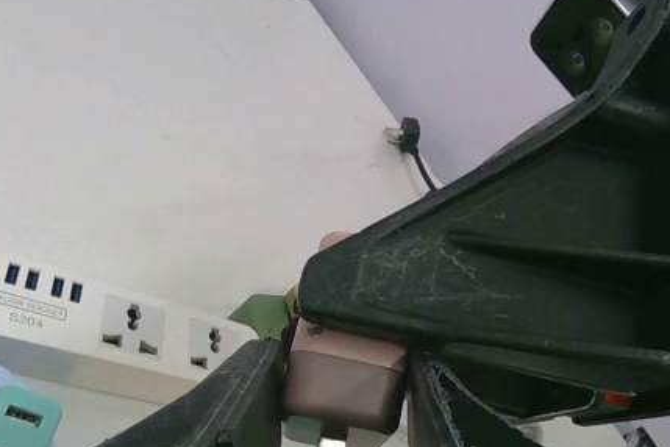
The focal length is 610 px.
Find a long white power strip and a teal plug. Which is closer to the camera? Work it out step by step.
Long white power strip: pixel (57, 325), depth ≈ 29.9 cm
Teal plug: pixel (8, 441), depth ≈ 21.6 cm
Compare the depths: 21.6 < 29.9
Closer: teal plug
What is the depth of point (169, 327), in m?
0.343
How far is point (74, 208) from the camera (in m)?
0.383
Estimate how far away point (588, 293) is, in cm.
13.3
